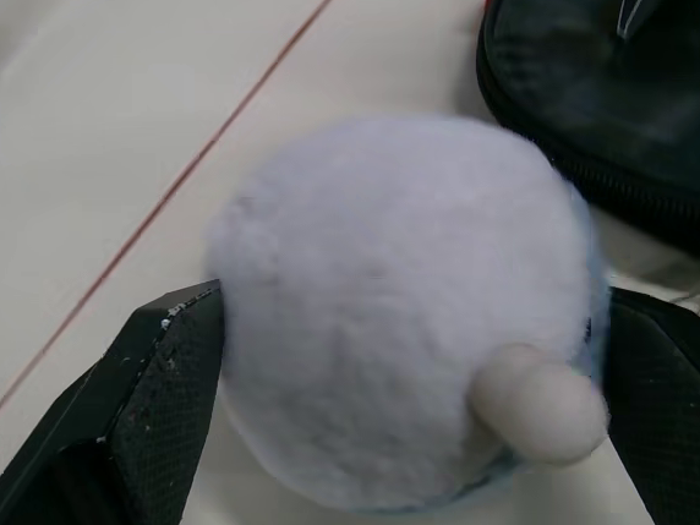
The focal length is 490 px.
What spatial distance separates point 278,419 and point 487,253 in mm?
45

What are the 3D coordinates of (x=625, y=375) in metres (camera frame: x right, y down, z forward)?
(0.046, 0.019, 0.080)

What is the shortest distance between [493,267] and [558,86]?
0.10 metres

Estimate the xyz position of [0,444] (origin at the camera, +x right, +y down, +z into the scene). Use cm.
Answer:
(-9.8, 5.1, 13.5)

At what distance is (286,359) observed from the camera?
0.264 feet

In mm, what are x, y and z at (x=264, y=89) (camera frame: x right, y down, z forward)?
(-34, -69, 193)

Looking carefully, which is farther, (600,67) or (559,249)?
(600,67)

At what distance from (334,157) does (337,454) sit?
52 mm

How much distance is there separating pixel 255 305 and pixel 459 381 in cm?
3.8

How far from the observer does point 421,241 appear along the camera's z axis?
7.3 centimetres

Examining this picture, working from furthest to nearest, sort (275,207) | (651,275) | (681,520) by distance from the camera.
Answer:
(651,275) > (275,207) > (681,520)

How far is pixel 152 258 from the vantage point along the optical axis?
0.518ft

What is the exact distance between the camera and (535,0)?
161 millimetres

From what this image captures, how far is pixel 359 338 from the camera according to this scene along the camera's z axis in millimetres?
72

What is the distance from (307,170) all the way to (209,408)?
1.85 inches

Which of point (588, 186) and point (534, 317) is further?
point (588, 186)

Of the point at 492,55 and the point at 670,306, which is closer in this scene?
the point at 670,306

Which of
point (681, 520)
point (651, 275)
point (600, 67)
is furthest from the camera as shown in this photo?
point (600, 67)

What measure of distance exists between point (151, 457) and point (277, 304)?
0.097 feet

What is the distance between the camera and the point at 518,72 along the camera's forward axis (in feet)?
0.48

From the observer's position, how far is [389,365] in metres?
0.07

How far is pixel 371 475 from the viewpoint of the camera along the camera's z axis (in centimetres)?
7.6

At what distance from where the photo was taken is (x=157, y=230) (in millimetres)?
164
